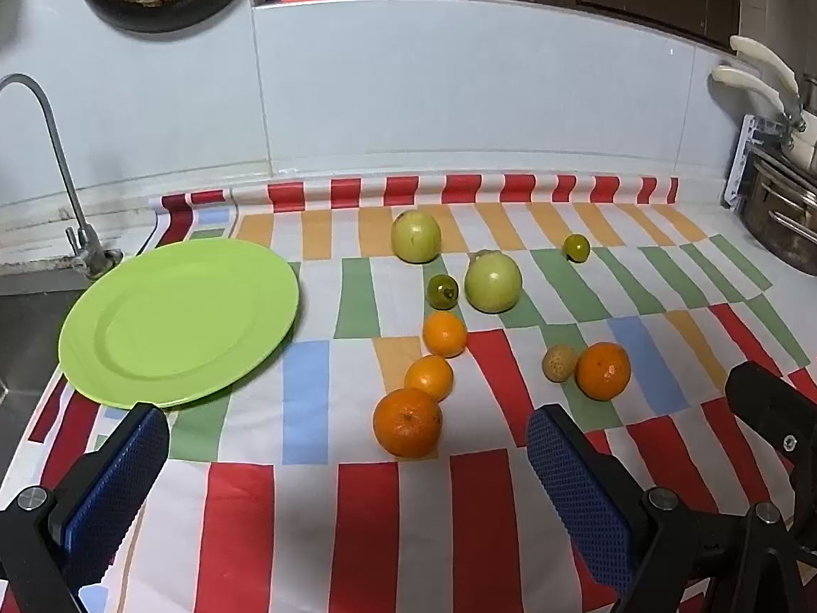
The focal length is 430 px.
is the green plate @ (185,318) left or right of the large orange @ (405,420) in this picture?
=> Left
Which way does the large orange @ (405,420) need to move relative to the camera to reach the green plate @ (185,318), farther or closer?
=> Farther
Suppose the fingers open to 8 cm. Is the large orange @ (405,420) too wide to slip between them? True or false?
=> False
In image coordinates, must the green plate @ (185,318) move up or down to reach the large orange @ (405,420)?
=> Down
